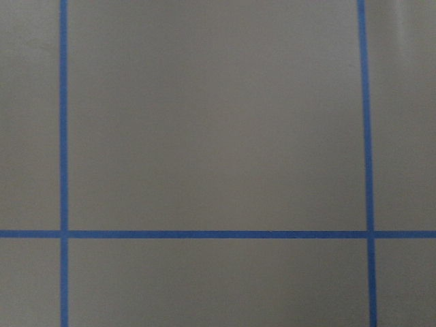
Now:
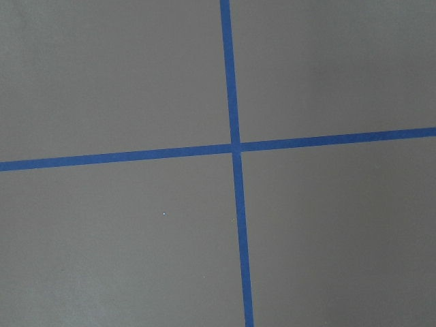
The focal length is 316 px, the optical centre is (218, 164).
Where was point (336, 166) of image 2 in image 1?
[146, 257]
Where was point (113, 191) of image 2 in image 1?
out of view
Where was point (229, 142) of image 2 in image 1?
[57, 230]
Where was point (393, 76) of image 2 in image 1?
[197, 185]
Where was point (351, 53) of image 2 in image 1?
[163, 165]
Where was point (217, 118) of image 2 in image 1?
[49, 209]
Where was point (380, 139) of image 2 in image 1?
[184, 236]
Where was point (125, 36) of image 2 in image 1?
out of view
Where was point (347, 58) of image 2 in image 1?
[159, 168]
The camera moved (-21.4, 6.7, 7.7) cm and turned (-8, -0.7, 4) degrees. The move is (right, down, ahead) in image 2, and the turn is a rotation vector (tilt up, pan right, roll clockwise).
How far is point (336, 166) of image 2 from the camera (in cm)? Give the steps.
In image 1: (146, 257)
Lens distortion: small
With the camera's turn undone = (146, 257) rotated by (8, 0.7, -4) degrees = (157, 215)
Disparity in x = 157 - 336 = -179 px
Pixels from centre = 157 - 218 = -61 px
Depth = (focal length * move right - pixels from centre * move ahead) / disparity = (316 * (-21.4) - (-61) * 7.7) / (-179) = (-6762.4 - (-469.7)) / (-179) = -6292.7 / (-179) = 35.2 cm
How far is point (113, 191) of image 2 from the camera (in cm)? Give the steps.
In image 1: out of view, so can't triangulate
Estimated depth ~ 35.5 cm
